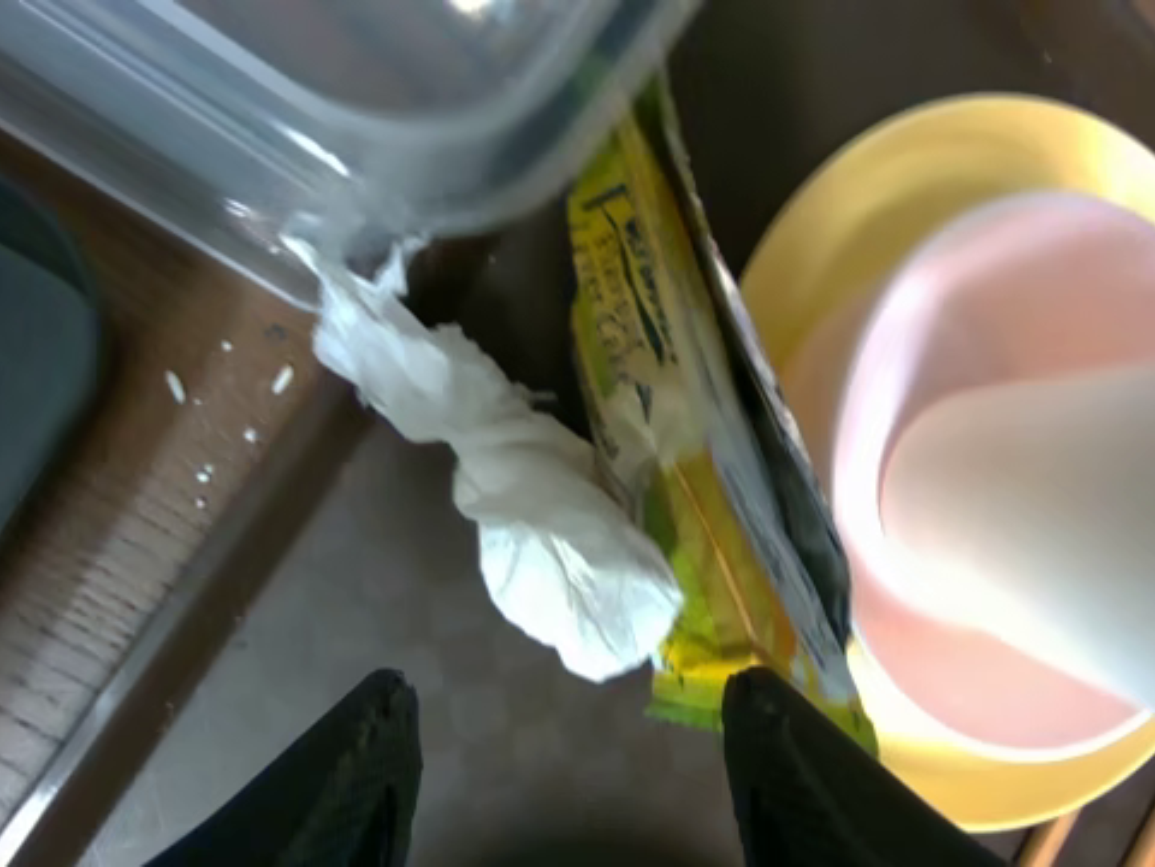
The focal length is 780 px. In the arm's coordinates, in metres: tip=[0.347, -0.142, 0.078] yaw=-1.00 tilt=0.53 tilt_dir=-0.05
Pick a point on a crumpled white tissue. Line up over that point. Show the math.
Crumpled white tissue: at (540, 550)
Where the gripper would land: (437, 574)
Gap right in the image ~ 0.015 m
Gap up in the image ~ 0.010 m
Image right, in the arm's axes = (cos(yaw), sin(yaw)) = (cos(-1.00), sin(-1.00)) = (0.540, -0.841)
Image up, in the arm's axes = (-sin(yaw), cos(yaw)) = (0.841, 0.540)
Move = gap right * image right + gap up * image up = 0.015 * (0.540, -0.841) + 0.010 * (0.841, 0.540) = (0.017, -0.007) m
New position = tip + move = (0.347, -0.142) + (0.017, -0.007) = (0.364, -0.149) m
Distance to move = sqrt(0.017**2 + (-0.007)**2) = 0.018 m
Lined up to begin with (within 0.02 m)? 0.018 < 0.02, so yes
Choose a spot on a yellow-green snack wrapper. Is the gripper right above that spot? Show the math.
Yellow-green snack wrapper: at (667, 482)
Where the gripper would land: (437, 574)
Gap right in the image ~ 0.038 m
Gap up in the image ~ 0.023 m
Image right, in the arm's axes = (cos(yaw), sin(yaw)) = (cos(-1.00), sin(-1.00)) = (0.540, -0.841)
Image up, in the arm's axes = (-sin(yaw), cos(yaw)) = (0.841, 0.540)
Move = gap right * image right + gap up * image up = 0.038 * (0.540, -0.841) + 0.023 * (0.841, 0.540) = (0.040, -0.020) m
New position = tip + move = (0.347, -0.142) + (0.040, -0.020) = (0.387, -0.162) m
Distance to move = sqrt(0.040**2 + (-0.020)**2) = 0.045 m
Lined up (within 0.02 m)? 0.045 >= 0.02, so no
